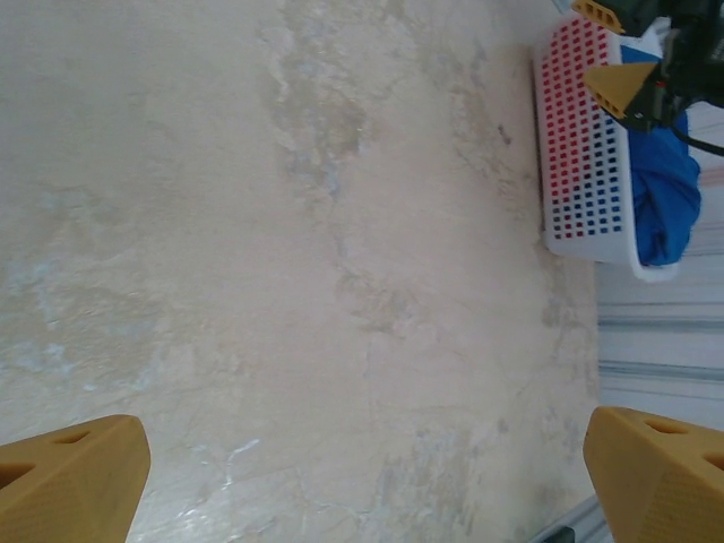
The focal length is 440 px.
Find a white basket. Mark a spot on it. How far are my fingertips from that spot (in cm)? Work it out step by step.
Where the fingertips would meet: at (361, 429), depth: about 9.4 cm
White basket: at (584, 144), depth: about 49.3 cm
Forward = object depth - fingertip depth = 49.3 - 9.4 = 39.9 cm
Right of the fingertips: about 25.5 cm
Down from the fingertips: about -17.4 cm
Total distance = sqrt(forward^2 + right^2 + down^2) = sqrt(39.9^2 + 25.5^2 + (-17.4)^2) = 50.4 cm
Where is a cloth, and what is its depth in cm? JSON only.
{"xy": [664, 174], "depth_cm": 55.3}
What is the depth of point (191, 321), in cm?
21.7
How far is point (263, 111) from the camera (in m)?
0.256
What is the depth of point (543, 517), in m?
0.496
